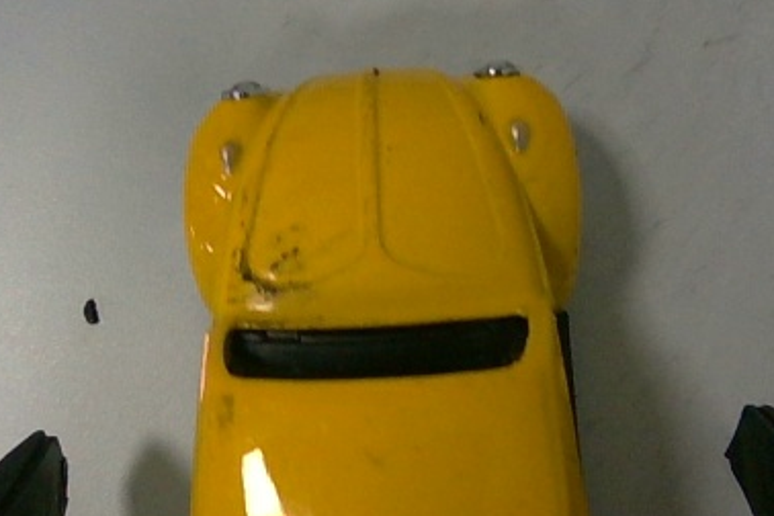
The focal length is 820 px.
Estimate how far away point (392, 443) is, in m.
0.079
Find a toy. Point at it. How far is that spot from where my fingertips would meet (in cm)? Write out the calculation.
Where the fingertips would meet: at (363, 440), depth ≈ 10.0 cm
Toy: at (381, 412), depth ≈ 8.0 cm
Forward = object depth - fingertip depth = 8.0 - 10.0 = -2.0 cm
Right of the fingertips ≈ 0.0 cm
Down from the fingertips ≈ -0.7 cm
Distance = √(forward² + right² + down²) = √((-2.0)² + 0.0² + (-0.7)²) = 2.1 cm
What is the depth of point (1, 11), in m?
0.133
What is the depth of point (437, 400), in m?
0.080
